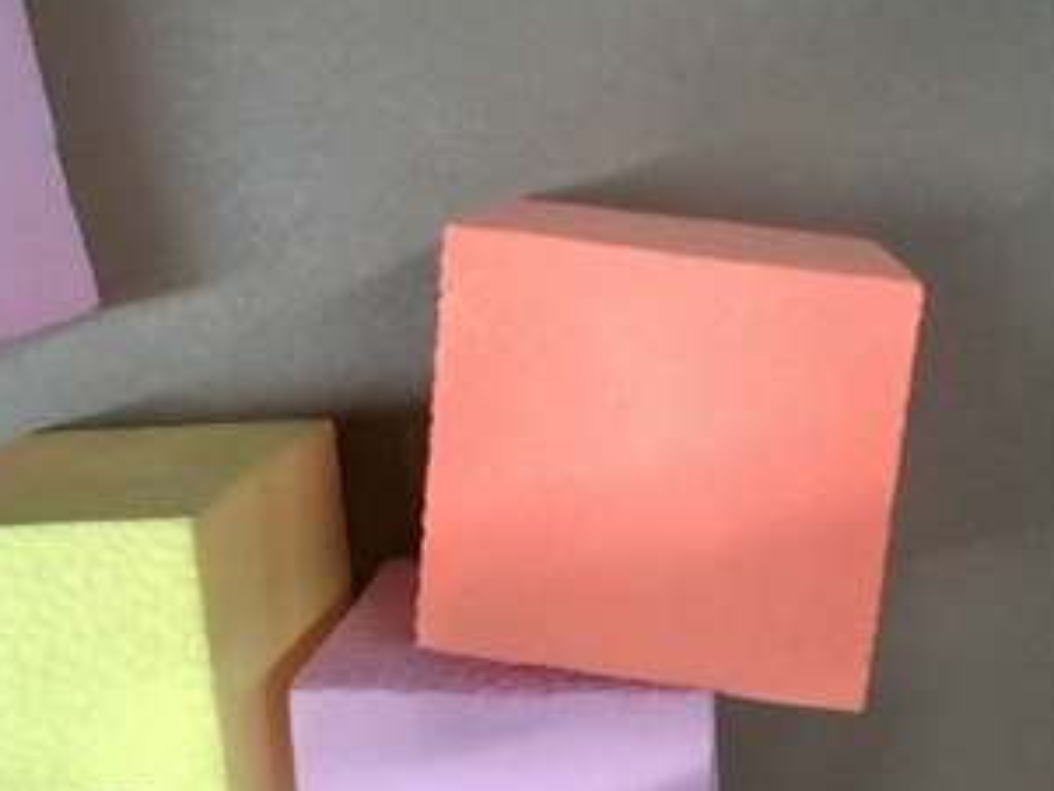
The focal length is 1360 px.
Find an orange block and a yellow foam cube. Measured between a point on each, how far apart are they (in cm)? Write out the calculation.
Orange block: pixel (667, 449), depth: about 18.1 cm
Yellow foam cube: pixel (64, 617), depth: about 18.7 cm
Gap in the image plane: about 8.6 cm
Depth gap = 18.7 - 18.1 = 0.6 cm
Total distance = sqrt(gap in the image plane^2 + depth gap^2) = sqrt(8.6^2 + 0.6^2) = 8.6 cm
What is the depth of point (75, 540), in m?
0.18
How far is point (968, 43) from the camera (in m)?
0.23
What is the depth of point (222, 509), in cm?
19.5
